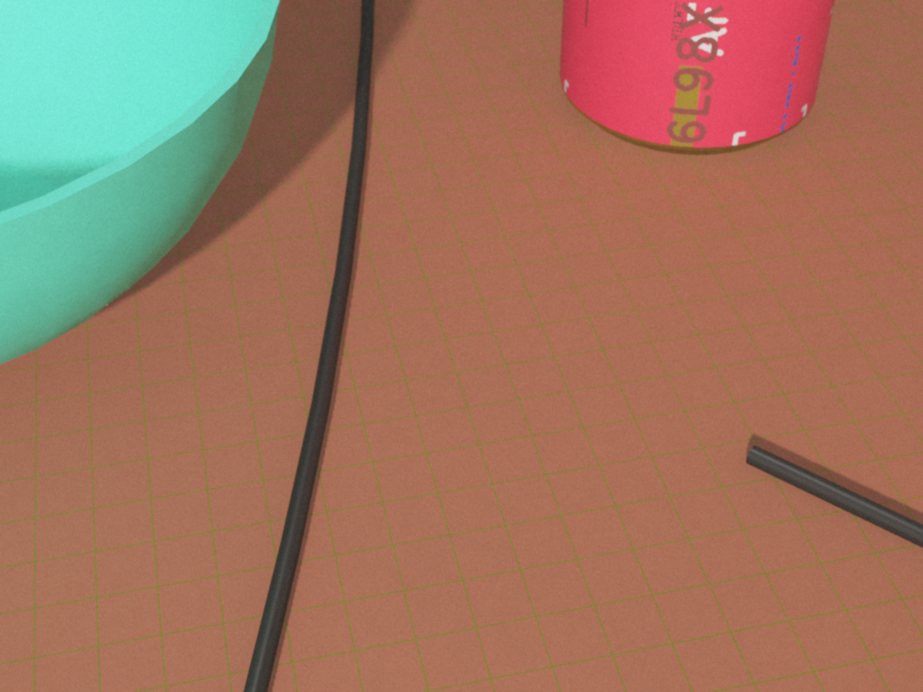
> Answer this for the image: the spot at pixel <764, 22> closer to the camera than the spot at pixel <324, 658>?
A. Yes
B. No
B
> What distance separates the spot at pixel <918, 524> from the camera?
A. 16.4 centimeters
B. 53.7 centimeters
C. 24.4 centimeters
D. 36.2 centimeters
C
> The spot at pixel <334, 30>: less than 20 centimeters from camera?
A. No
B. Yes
A
